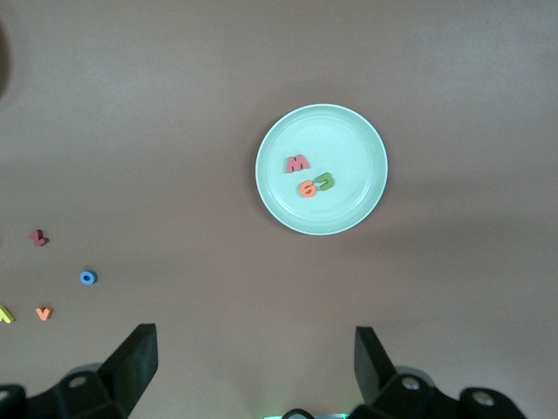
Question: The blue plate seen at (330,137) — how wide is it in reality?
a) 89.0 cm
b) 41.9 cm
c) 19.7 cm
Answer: c) 19.7 cm

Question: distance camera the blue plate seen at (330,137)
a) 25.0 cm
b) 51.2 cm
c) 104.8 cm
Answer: b) 51.2 cm

